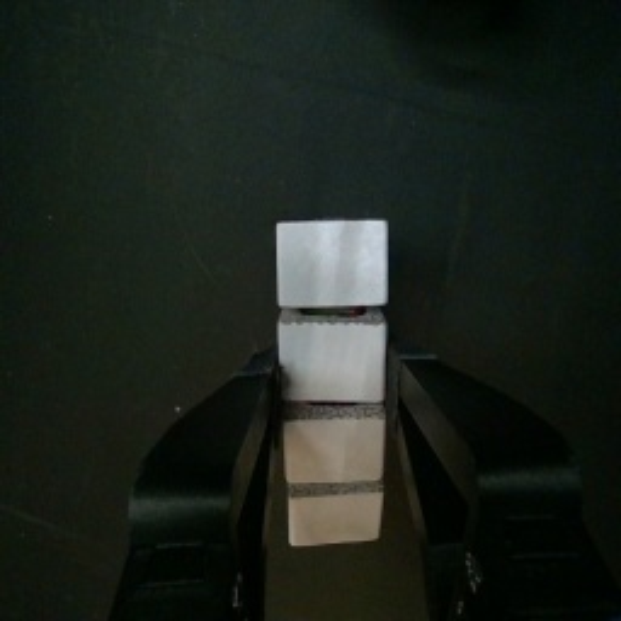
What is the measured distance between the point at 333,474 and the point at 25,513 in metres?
0.21

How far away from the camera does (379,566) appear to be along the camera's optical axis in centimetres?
19.1

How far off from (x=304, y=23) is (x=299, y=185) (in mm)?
50

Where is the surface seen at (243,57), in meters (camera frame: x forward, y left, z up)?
(0.165, 0.030, 0.082)

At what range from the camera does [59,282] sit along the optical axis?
0.648 feet

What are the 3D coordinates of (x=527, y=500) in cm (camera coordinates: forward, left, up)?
(7.1, -4.0, -2.7)

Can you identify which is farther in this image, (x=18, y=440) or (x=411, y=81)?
(x=18, y=440)

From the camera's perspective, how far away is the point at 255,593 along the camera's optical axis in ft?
0.32

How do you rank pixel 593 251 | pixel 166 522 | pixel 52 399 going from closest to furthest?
pixel 166 522 < pixel 593 251 < pixel 52 399

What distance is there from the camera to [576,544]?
0.07 meters

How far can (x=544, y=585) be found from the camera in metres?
0.06

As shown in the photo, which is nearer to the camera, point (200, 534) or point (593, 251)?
point (200, 534)

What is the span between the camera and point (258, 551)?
0.333 feet

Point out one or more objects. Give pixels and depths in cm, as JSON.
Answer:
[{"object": "sushi roll", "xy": [333, 260], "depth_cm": 12.0}]

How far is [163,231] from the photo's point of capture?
18.4 cm

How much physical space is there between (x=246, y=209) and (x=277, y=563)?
13.9cm

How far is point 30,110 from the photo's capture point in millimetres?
186

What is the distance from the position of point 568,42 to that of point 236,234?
0.15m
